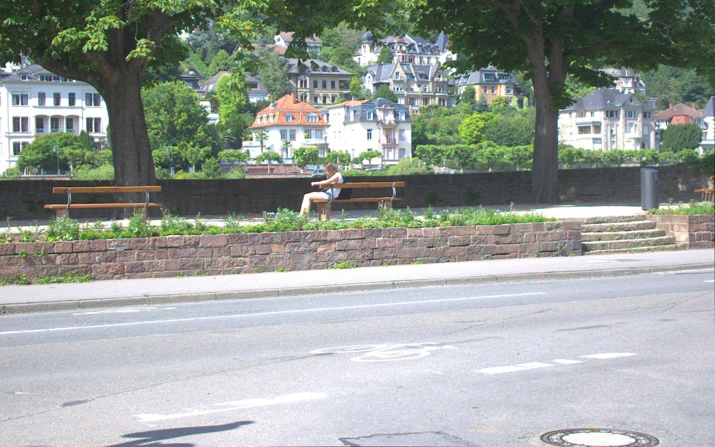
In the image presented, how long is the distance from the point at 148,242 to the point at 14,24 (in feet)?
21.7

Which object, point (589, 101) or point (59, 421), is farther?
point (589, 101)

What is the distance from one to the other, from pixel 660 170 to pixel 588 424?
870 inches

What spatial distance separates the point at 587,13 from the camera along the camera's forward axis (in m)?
35.3

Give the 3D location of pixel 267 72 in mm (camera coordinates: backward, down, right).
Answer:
(-25863, -2951, -1783)

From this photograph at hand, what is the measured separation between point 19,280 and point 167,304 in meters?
3.20

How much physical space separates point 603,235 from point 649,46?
31.1 ft

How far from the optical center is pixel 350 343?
12073 mm

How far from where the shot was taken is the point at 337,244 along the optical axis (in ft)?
73.6

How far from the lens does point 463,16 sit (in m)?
36.8

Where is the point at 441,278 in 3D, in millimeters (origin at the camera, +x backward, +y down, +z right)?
(-20369, 948, 1370)

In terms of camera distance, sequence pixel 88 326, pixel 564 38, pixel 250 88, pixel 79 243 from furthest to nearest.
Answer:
pixel 564 38
pixel 250 88
pixel 79 243
pixel 88 326

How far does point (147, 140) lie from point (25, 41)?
11.6ft

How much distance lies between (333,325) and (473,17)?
81.8 feet

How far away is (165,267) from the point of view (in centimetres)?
2078

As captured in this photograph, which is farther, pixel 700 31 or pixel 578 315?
pixel 700 31

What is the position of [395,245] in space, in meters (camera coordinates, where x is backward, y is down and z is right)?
(-23.12, 0.47, 0.74)

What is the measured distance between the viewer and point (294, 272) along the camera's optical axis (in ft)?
71.9

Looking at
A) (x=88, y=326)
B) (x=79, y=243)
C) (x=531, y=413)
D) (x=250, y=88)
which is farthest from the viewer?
(x=250, y=88)

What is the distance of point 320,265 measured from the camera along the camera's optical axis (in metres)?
22.2

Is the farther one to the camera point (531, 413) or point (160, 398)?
point (160, 398)

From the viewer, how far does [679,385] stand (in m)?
9.52

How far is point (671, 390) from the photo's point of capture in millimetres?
9388
